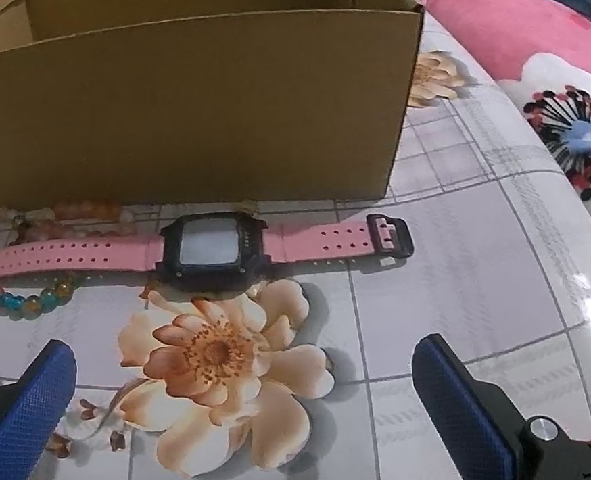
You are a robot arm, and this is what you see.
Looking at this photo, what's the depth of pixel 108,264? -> approx. 18.4 cm
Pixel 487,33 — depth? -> approx. 32.4 cm
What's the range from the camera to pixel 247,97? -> approx. 16.5 cm
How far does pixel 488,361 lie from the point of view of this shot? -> approx. 16.2 cm
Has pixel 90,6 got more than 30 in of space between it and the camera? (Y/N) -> N
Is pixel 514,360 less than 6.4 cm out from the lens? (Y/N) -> N
